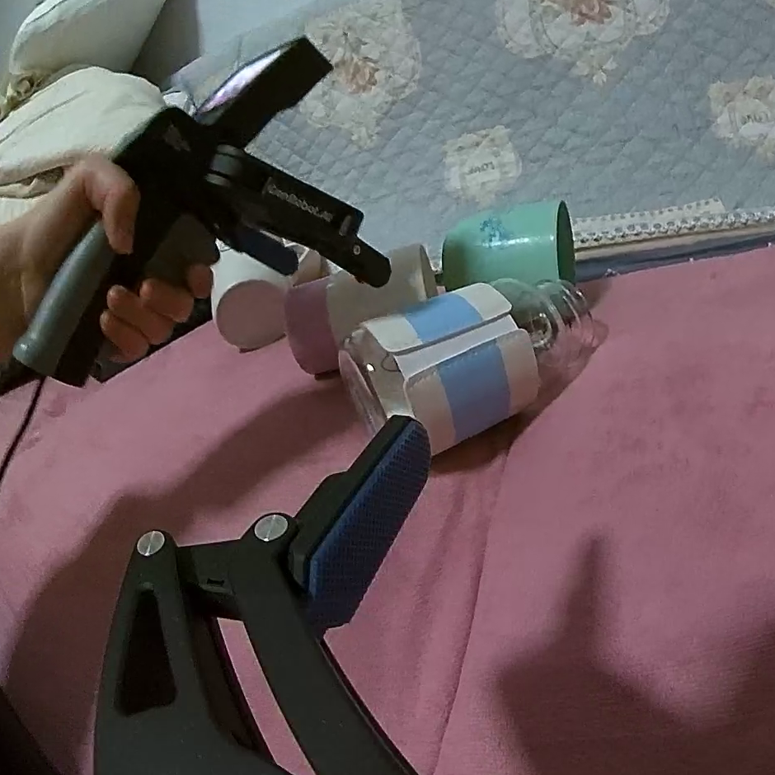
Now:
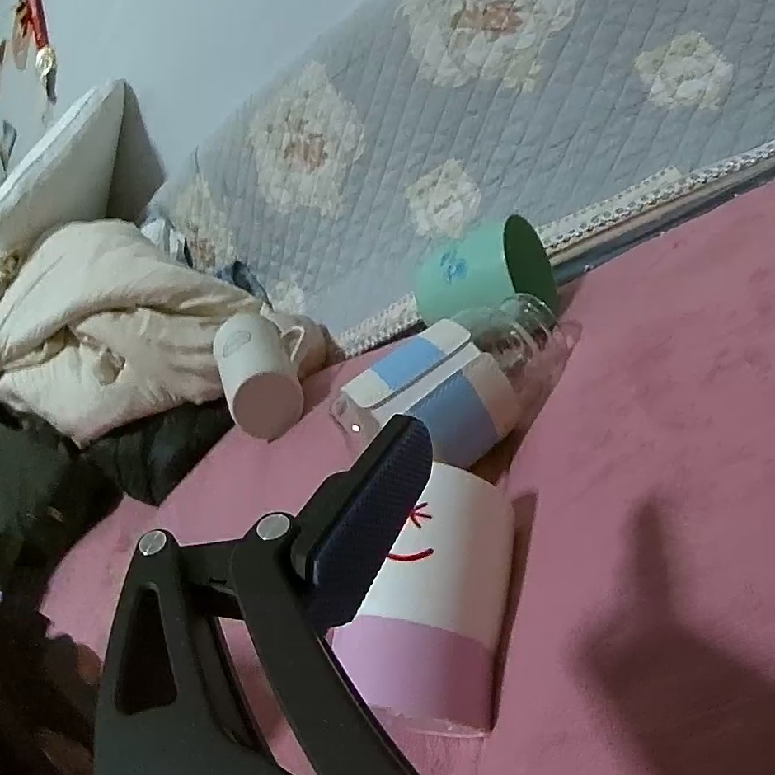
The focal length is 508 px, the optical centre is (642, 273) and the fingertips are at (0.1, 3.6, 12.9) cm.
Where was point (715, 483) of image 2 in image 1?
[754, 511]
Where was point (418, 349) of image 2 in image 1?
[456, 306]
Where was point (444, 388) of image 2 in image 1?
[475, 353]
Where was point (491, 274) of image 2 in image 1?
[536, 253]
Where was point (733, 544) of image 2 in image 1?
[770, 570]
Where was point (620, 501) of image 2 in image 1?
[651, 510]
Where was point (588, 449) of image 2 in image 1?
[614, 451]
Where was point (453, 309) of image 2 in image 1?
[488, 275]
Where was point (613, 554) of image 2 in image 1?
[638, 562]
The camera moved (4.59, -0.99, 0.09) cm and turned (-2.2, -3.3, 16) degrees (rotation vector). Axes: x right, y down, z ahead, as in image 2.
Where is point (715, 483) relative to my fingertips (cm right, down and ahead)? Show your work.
In image 1: (754, 511)
Lens distortion: too large to triangulate
Depth: about 16.8 cm
Right of the camera: about 2.6 cm
Down from the camera: about 7.5 cm
From the fingertips = (right, down, depth) - fingertips = (2.6, 7.5, 16.8) - (0.1, 3.6, 12.9) = (2.5, 3.9, 3.9) cm
Would the fingertips close on that exact spot? no
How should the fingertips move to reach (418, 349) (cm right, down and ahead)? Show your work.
In image 1: (456, 306)
Lens distortion: too large to triangulate
Depth: about 25.4 cm
Right of the camera: about -12.1 cm
Down from the camera: about 4.1 cm
From the fingertips = (right, down, depth) - fingertips = (-12.1, 4.1, 25.4) - (0.1, 3.6, 12.9) = (-12.2, 0.5, 12.5) cm
Would the fingertips close on that exact spot? no
